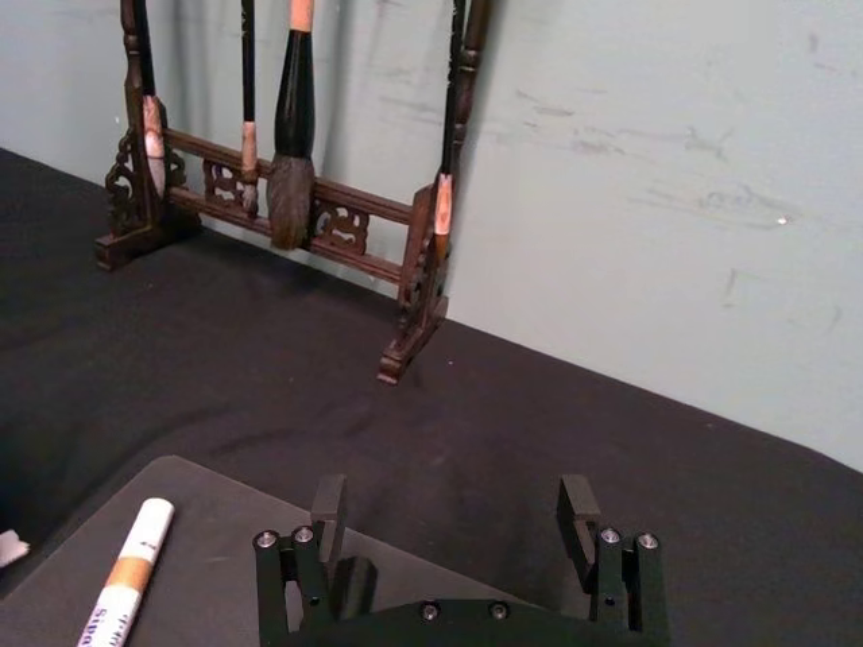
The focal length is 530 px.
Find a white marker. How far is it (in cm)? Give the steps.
Location: (112, 616)
Edge pixels: (113, 569), (146, 584)
Apparent span = √((146 − 113)² + (584 − 569)²) = 36 px
Physical span ≈ 1.5 cm
Depth = focal length × physical span / apparent span = 530 × 1.5 / 36 = 22.1 cm
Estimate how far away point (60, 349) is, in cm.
33.9
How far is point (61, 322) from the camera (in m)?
0.360
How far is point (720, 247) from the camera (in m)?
0.329
